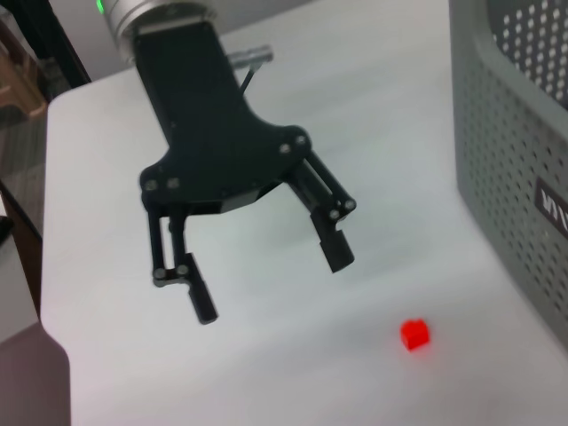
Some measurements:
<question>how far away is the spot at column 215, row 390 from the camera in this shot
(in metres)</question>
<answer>about 0.366 m</answer>
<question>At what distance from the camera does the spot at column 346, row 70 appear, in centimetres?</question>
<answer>about 61.1 cm</answer>
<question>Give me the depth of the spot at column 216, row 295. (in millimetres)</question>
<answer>about 423 mm</answer>
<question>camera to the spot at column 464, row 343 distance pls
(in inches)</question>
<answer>about 13.6 in</answer>
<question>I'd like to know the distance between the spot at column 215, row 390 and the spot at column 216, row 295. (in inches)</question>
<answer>about 3.2 in</answer>
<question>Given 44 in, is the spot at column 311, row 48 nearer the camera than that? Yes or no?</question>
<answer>yes</answer>
